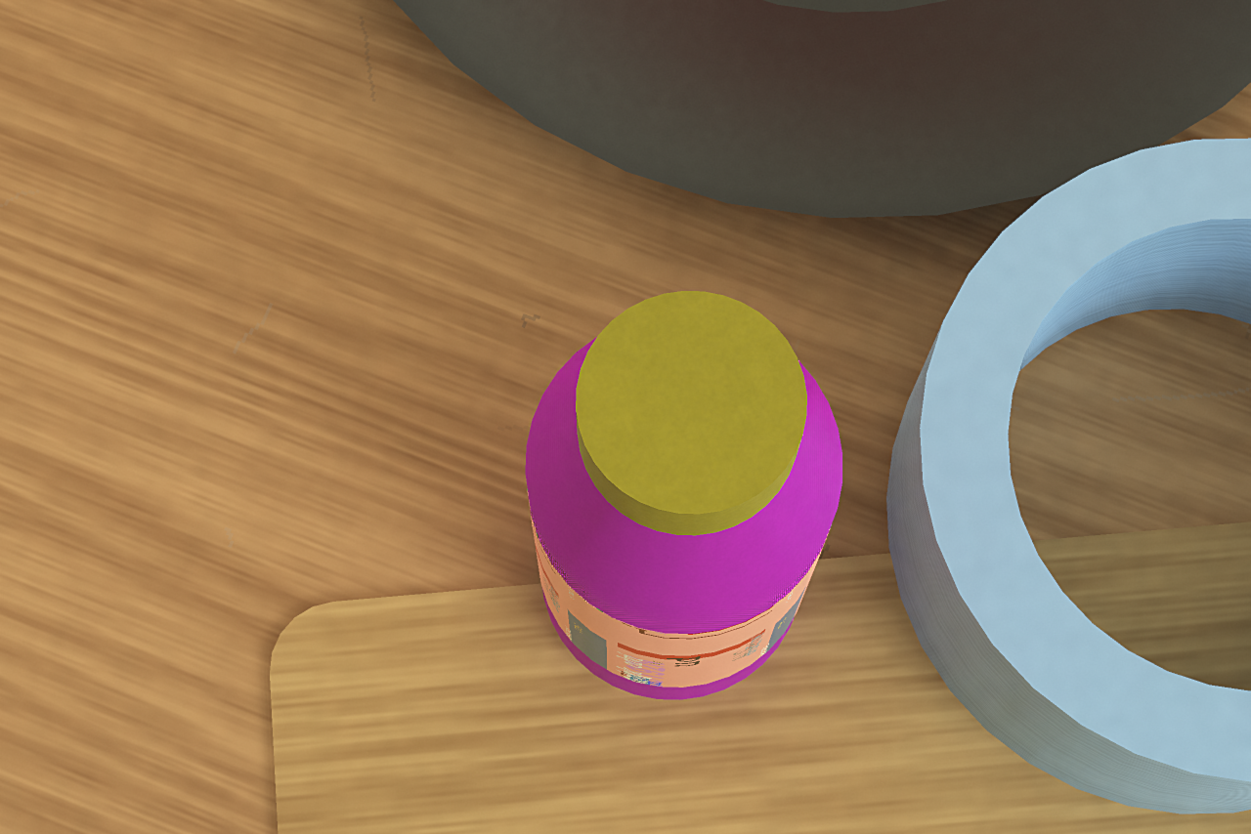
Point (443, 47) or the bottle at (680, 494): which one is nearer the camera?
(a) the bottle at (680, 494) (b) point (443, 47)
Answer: (a)
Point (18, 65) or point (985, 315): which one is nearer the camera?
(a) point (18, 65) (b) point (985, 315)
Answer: (b)
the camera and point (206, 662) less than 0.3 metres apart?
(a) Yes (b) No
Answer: (b)
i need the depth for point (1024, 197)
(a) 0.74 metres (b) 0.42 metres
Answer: (b)
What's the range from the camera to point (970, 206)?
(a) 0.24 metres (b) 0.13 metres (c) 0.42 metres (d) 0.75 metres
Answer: (c)
